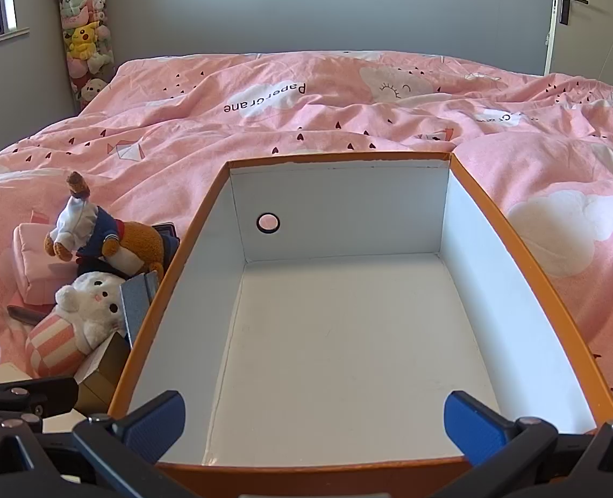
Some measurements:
At what distance from the camera does the door @ (565, 2) appear?
=> 1.48m
Between the spot at pixel (489, 100) and the spot at pixel (503, 47), what's closest to the camera?
=> The spot at pixel (489, 100)
What's the depth to the spot at pixel (553, 20)?
=> 1.57m
From where the camera is, is the spot at pixel (12, 168) the more distant one compared to the spot at pixel (243, 15)? (yes/no)
=> No
